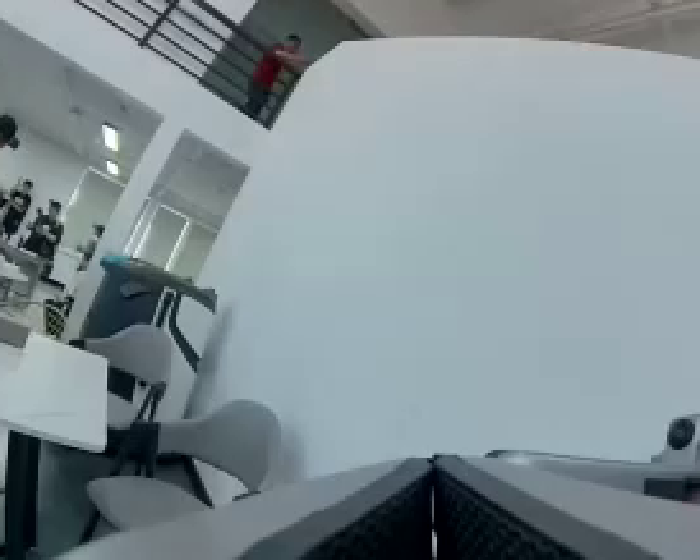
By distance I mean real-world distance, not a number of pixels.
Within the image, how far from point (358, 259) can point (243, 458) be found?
854 millimetres

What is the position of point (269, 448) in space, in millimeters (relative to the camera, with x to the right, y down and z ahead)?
(-273, 548, 1225)

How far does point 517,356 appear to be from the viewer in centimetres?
85.9

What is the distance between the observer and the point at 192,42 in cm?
348.7

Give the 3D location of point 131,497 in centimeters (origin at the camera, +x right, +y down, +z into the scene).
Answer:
(-66.8, 64.1, 103.2)

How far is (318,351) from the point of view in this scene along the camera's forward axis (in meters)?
1.546

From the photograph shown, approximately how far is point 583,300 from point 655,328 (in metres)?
0.178

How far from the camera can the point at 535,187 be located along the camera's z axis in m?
1.008

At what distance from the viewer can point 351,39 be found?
449.3 cm

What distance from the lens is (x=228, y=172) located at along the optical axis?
4.029m

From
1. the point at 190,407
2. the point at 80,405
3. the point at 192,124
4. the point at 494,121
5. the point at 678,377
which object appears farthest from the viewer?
the point at 192,124

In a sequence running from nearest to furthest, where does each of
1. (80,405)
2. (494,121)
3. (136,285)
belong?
(80,405) < (494,121) < (136,285)

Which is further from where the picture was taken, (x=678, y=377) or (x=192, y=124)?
(x=192, y=124)

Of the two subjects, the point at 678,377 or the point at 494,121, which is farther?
the point at 494,121

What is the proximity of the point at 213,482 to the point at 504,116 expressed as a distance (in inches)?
84.82

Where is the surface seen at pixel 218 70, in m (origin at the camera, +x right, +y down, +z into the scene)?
(-1.407, -2.116, 3.656)

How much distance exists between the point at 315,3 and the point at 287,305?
4175mm

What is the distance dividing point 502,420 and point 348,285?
0.877 m

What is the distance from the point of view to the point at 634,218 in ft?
2.400

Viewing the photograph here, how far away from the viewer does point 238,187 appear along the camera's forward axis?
14.014 feet

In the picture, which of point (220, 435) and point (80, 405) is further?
point (220, 435)

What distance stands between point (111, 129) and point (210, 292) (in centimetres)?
295.6

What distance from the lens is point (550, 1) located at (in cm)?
378.8
